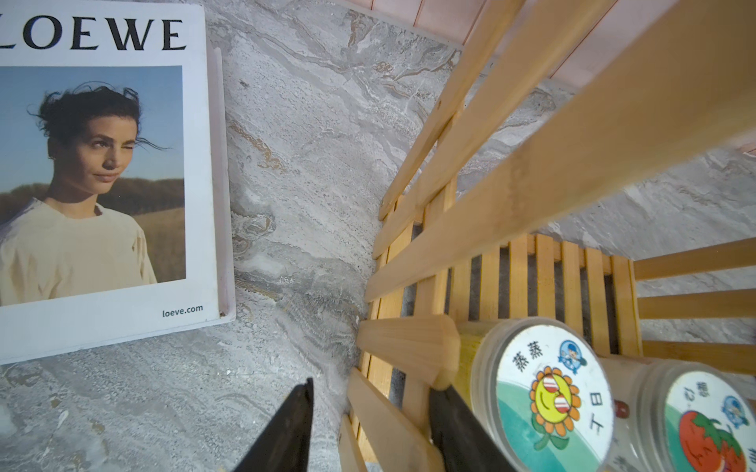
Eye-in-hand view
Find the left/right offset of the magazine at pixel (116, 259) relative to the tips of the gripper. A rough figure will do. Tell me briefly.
17 cm left, roughly.
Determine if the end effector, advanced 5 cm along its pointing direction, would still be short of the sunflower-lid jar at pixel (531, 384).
no
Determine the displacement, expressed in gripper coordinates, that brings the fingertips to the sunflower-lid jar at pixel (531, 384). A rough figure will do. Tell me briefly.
Move 9 cm right, 4 cm down and 3 cm forward.
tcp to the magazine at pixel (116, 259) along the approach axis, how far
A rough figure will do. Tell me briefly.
9 cm in the pointing direction.
